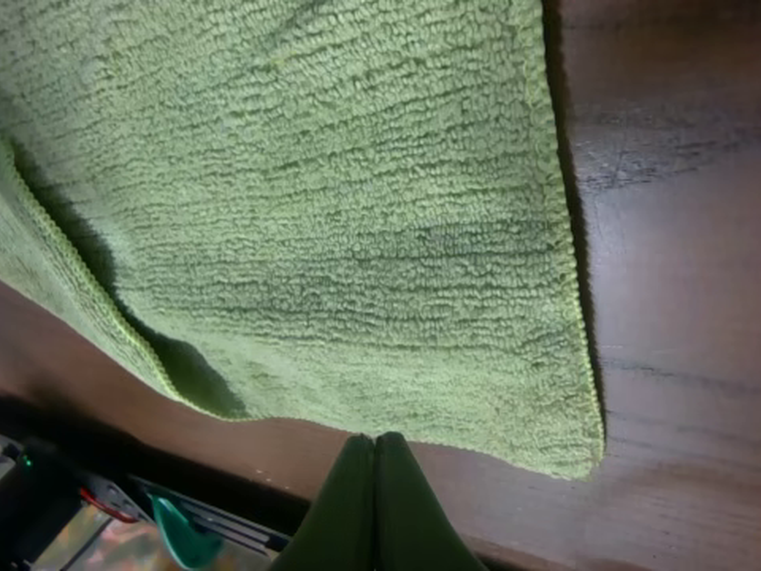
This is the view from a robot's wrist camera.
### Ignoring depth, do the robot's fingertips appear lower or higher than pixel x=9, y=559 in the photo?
higher

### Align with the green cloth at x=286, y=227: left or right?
left

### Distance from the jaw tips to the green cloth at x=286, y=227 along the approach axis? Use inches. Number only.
2.4

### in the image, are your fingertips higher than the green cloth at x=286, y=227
no

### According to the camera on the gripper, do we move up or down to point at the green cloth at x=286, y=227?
up

